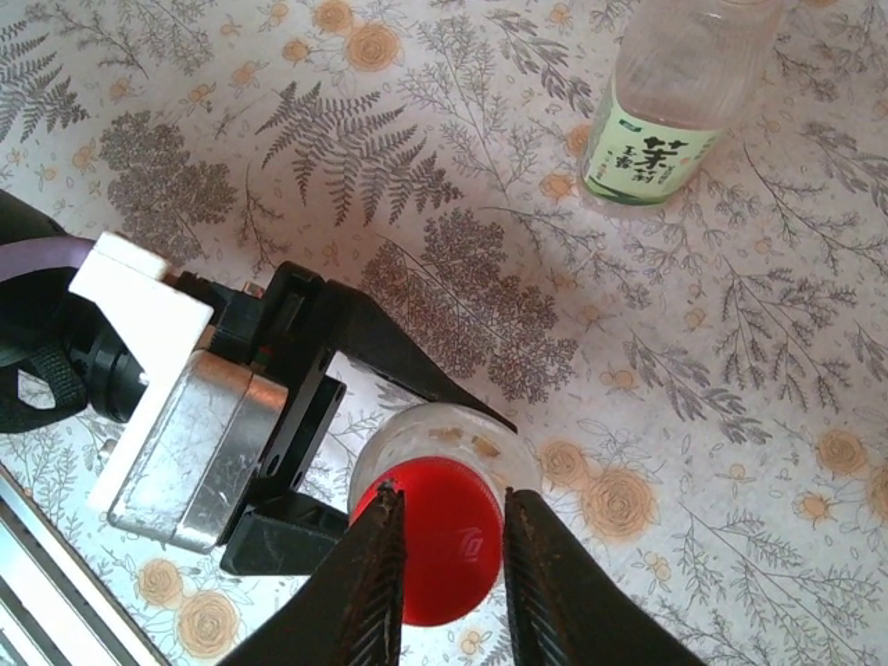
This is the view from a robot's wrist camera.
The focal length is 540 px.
> If the image is covered over from the top downward, is the red cap at [444, 555] hidden before the labelled bottle at [654, 139]?
Options: yes | no
no
> In standard image pixel coordinates, would the check x(the red cap at [444, 555]) < x(the labelled bottle at [654, 139]) pass?
Options: yes | no
yes
> If the labelled bottle at [654, 139] were nudged slightly rightward in the image, would it get farther sideways from the red cap at [444, 555]?
Options: yes | no
yes
> Suppose someone insists the red cap at [444, 555] is not farther from the camera than the labelled bottle at [654, 139]. Are they right or wrong?
Options: right | wrong
right
